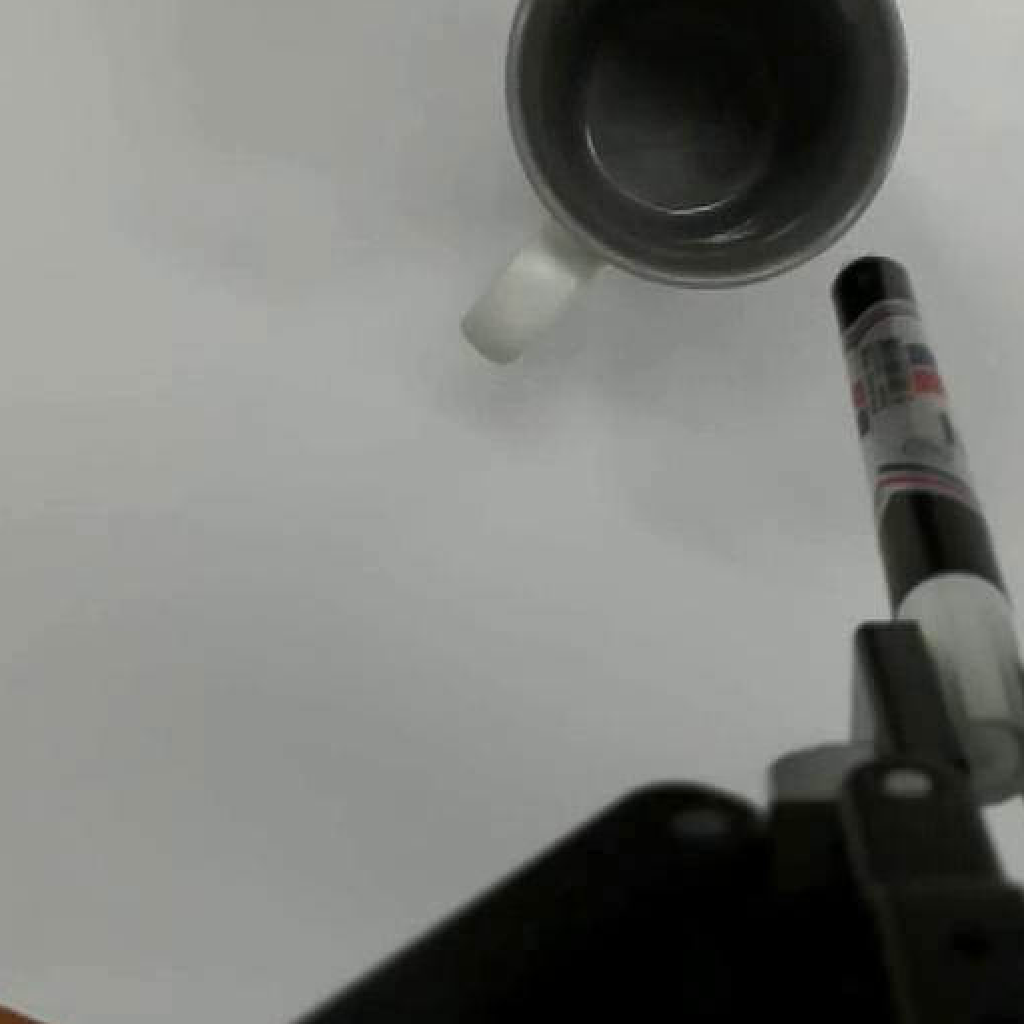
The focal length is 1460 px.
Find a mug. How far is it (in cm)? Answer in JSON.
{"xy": [709, 58], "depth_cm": 41.7}
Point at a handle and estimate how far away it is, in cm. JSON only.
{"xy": [549, 268], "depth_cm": 33.1}
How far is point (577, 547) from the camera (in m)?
0.457
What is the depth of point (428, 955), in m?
0.104
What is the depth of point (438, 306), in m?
0.435
